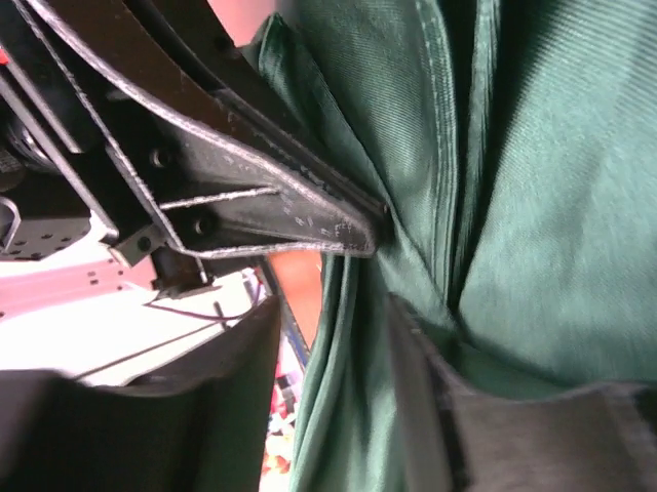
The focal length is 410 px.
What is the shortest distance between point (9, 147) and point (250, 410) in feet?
0.581

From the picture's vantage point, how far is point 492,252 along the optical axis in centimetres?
9.2

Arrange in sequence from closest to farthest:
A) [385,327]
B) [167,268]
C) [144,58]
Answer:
1. [144,58]
2. [385,327]
3. [167,268]

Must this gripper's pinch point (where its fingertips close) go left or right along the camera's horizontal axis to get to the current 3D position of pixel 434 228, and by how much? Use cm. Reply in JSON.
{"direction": "right", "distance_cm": 2.7}

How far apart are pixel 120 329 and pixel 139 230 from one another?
2512 millimetres

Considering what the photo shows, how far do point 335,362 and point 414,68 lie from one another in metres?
0.109

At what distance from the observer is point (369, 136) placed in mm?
125

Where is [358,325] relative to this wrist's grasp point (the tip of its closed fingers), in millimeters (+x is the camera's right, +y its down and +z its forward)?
(10, 12, 14)

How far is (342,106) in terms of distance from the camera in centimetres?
13.4

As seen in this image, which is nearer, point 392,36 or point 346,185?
point 392,36

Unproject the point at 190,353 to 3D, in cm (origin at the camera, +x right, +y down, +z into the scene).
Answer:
(-3.3, 2.3, 9.1)

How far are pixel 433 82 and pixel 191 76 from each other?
8.1 cm

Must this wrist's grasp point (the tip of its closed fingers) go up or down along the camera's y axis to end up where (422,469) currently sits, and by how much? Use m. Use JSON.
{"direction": "down", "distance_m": 0.034}

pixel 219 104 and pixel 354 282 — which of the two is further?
pixel 354 282

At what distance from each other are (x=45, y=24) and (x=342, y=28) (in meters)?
0.084

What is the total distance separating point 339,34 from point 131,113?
0.073 m

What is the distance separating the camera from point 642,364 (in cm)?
6.5

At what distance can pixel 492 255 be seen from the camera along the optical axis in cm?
9.2

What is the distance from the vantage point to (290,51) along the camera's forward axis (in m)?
0.140

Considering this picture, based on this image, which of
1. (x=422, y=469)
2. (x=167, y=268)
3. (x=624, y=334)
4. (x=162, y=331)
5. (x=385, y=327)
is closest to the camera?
(x=624, y=334)

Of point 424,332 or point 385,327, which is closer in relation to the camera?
point 424,332

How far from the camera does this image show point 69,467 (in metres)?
0.040

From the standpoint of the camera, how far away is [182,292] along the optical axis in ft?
1.662

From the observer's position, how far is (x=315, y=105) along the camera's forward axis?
14.5 centimetres

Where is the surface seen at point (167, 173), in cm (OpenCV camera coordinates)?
(-6.2, -2.9, 14.7)

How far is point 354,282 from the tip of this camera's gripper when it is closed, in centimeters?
1.1

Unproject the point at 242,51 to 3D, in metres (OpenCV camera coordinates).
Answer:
(-0.034, -0.073, 0.146)
